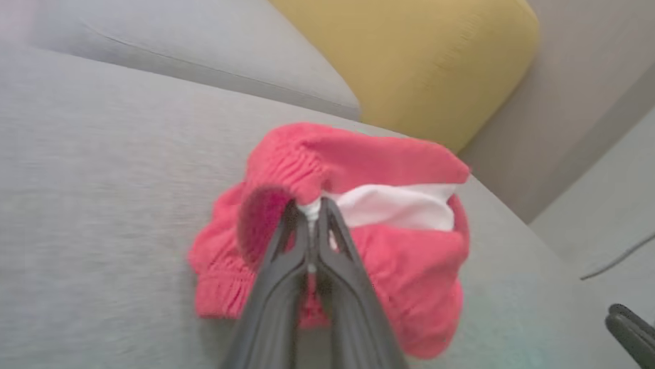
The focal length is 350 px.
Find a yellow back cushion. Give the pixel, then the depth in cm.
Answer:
(395, 16), 77.0 cm

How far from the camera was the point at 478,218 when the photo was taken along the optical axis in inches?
17.43

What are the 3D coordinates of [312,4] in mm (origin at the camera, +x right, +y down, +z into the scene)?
(-43, -521, 996)

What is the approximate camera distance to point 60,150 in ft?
0.604

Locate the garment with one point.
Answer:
[402, 273]

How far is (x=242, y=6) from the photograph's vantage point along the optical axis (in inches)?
29.28

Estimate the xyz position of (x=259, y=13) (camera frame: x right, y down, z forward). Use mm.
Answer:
(-157, -397, 794)

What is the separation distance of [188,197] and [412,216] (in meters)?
0.136

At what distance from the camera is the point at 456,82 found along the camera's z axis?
73.3cm

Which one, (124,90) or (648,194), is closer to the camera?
(124,90)

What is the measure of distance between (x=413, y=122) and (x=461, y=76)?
13.2cm

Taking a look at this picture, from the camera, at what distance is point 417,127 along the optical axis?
78.1cm

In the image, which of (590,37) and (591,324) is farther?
(590,37)

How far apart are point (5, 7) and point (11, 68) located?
3.785ft

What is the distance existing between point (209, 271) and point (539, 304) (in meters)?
0.351

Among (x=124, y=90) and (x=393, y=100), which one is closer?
(x=124, y=90)

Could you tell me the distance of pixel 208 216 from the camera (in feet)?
0.667

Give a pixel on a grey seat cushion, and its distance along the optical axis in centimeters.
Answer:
(173,16), 51.4 centimeters

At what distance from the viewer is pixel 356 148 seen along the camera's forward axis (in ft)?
0.417

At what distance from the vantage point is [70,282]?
0.138m
